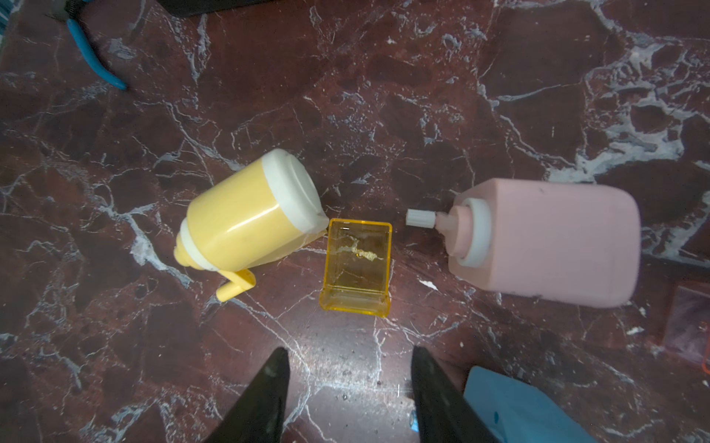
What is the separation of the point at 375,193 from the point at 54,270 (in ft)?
1.00

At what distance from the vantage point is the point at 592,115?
18.7 cm

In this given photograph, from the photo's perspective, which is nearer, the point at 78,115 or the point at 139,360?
the point at 139,360

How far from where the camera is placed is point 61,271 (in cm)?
23.1

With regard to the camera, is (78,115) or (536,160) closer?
(536,160)

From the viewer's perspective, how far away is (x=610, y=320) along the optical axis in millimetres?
178

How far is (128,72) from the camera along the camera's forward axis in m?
0.24

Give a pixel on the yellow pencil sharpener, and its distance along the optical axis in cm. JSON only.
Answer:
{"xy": [246, 222], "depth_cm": 12.6}

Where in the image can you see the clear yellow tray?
(357, 264)

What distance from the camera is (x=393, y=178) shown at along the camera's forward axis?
0.20 m

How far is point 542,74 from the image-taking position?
0.634 ft

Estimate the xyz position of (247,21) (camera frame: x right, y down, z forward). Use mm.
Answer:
(-91, -165, 225)

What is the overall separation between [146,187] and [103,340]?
5.22 inches

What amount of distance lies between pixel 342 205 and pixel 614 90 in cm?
22.1

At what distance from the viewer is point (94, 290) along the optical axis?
22.6 centimetres

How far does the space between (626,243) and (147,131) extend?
341 mm

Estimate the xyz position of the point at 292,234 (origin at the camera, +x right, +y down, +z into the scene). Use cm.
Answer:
(-3.0, 0.8, 13.3)

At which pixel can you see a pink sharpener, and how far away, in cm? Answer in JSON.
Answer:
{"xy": [550, 245], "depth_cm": 11.3}

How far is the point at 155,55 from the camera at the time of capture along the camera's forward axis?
0.767 feet

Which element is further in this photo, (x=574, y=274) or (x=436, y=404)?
(x=574, y=274)
